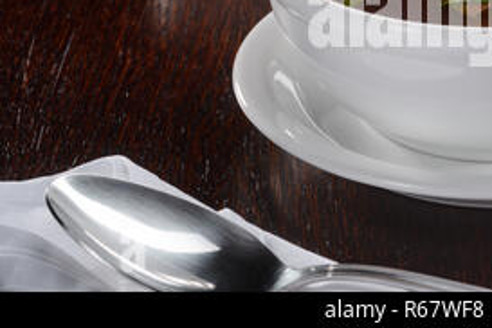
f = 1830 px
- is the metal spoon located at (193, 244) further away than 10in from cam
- Yes
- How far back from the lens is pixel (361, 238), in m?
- 0.543m
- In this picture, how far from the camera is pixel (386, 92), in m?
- 0.529m
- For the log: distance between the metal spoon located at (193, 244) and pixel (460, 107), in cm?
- 8.5cm
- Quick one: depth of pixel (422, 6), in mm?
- 557mm
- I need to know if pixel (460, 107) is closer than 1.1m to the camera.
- Yes
